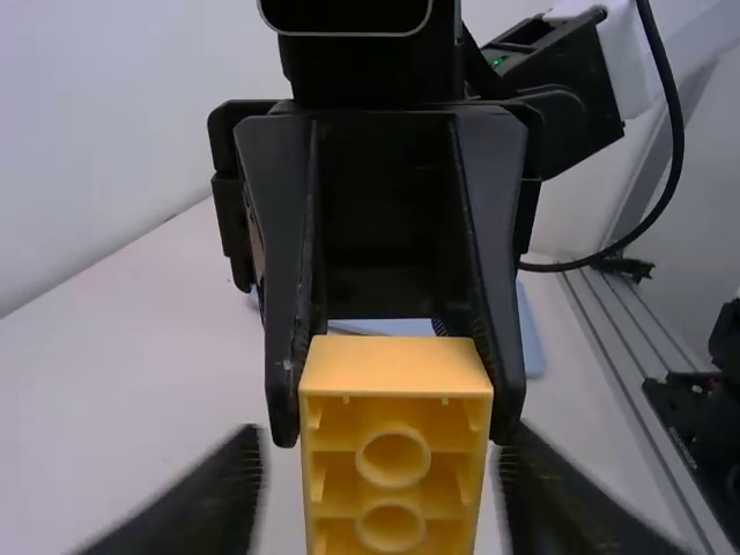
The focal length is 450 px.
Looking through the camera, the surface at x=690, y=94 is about 70.6 cm away.
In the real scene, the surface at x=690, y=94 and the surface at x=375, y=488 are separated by 86.4 cm, point to point.
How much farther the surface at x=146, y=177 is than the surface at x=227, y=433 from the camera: 27.1 cm.
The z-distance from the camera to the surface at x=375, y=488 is 7.8 cm.
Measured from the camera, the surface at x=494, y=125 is 11.6 cm away.
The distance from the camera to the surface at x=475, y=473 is 7.8 cm.
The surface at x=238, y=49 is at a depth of 80.9 cm.
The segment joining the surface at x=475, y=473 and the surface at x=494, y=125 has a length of 8.4 cm.
